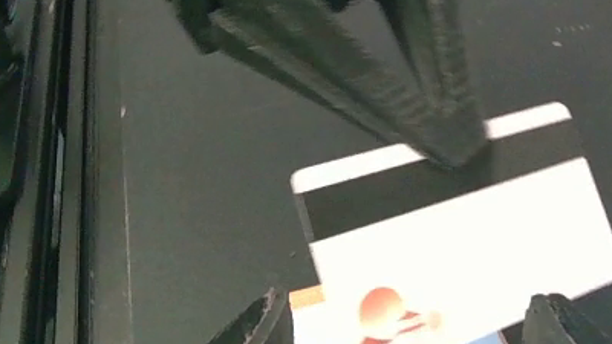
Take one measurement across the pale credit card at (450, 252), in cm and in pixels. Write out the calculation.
Actual size ~ 5.0 cm
Opposite edges: (415, 152), (480, 337)
Size in the image = sqrt((480 - 415)**2 + (337 - 152)**2) = 196 px
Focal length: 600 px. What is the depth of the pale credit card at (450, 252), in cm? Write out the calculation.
Depth = focal length * actual size / size in the image = 600 * 5.0 / 196 = 15.3 cm
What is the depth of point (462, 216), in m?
0.158
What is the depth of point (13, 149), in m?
0.313
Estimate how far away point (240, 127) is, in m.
0.358
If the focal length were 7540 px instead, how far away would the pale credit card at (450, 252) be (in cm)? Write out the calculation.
Depth = focal length * actual size / size in the image = 7540 * 5.0 / 196 = 192.3 cm
